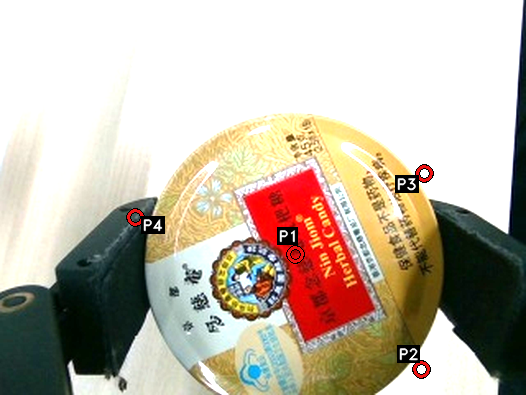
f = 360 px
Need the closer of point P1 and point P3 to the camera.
point P1
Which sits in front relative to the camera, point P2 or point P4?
Should be point P4.
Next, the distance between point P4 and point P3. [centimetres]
Close to 11.8 cm.
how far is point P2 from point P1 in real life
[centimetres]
About 9.7 cm.
